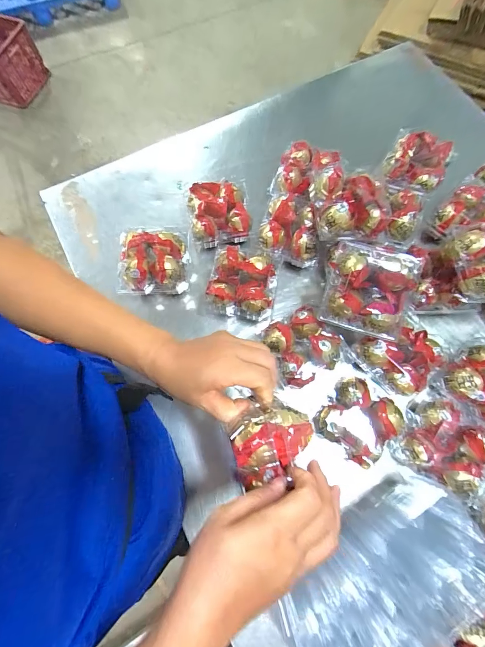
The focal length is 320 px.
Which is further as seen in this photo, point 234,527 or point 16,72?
point 16,72

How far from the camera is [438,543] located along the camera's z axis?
412mm

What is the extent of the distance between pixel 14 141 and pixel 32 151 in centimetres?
8.5

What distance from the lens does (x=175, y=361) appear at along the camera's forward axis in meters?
0.29

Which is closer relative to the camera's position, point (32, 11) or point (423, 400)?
point (423, 400)

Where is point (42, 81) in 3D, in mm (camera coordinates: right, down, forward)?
(-996, -1205, 1572)

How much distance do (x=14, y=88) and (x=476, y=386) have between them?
7.104 ft

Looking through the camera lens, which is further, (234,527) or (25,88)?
(25,88)

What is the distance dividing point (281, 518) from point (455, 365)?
1.316 ft

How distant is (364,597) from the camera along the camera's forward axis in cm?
36.3

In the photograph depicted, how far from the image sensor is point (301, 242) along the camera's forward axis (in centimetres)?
52.4

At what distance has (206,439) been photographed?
19.03 inches

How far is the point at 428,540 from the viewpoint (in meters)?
0.42

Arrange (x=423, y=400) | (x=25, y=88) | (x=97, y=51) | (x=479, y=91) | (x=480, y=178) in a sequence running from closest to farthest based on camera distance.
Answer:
1. (x=423, y=400)
2. (x=480, y=178)
3. (x=479, y=91)
4. (x=25, y=88)
5. (x=97, y=51)

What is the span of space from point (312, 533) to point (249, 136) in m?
0.68

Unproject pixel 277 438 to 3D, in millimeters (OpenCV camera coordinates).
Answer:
(28, 93, 254)

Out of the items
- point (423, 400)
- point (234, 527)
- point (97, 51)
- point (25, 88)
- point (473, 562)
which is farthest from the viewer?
point (97, 51)

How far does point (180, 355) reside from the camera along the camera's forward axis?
0.29 m

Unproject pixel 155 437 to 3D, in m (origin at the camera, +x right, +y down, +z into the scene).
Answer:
(-0.106, 0.139, 0.386)

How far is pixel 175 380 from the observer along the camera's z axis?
0.956 ft

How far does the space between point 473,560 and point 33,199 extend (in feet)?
6.40

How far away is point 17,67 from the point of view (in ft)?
4.93

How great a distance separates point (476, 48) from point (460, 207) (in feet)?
4.19
